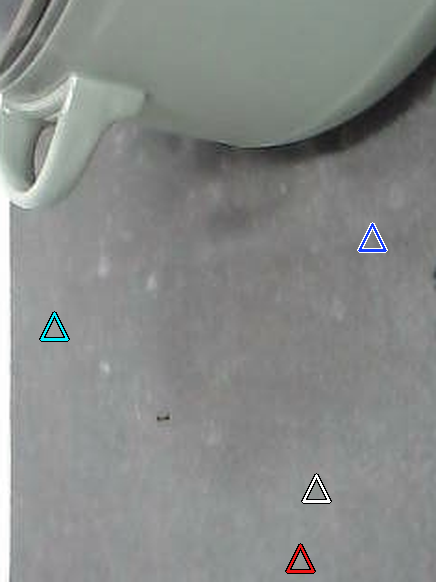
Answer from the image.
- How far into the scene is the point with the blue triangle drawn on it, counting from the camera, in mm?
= 322
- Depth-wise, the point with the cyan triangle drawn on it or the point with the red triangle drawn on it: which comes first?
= point with the red triangle drawn on it
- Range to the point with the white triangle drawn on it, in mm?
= 348
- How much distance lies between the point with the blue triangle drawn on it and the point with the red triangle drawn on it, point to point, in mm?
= 142
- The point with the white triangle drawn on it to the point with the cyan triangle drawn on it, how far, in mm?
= 339
